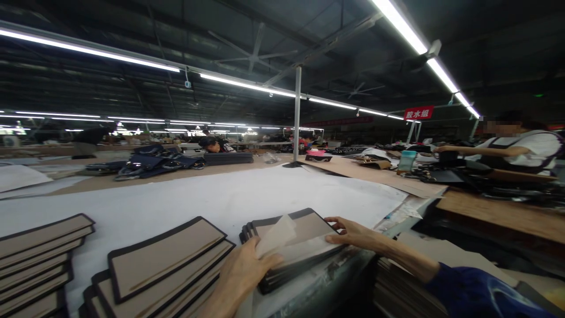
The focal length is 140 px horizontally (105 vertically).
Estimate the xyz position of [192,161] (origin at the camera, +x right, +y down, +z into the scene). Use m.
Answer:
(-0.769, 0.008, 1.200)

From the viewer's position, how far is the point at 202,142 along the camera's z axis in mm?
1705

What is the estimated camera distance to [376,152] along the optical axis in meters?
1.78

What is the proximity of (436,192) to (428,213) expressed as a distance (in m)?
0.14

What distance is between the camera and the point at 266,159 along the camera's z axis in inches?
56.47

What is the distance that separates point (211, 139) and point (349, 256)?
1.91m

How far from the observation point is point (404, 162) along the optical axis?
0.91 m

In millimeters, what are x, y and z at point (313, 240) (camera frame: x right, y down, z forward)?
(73, 233, 303)

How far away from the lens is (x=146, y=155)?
3.664 ft

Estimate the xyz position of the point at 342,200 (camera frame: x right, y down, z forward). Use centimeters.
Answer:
(25.0, 20.9, 55.1)

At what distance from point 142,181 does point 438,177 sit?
171.0cm

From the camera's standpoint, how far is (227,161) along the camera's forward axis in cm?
136.8

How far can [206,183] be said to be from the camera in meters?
0.79

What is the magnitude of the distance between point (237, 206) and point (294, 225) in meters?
0.34

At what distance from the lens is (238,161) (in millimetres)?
1391

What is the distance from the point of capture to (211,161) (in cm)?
131.8

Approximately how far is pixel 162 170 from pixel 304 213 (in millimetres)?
1088

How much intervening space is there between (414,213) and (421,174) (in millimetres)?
568
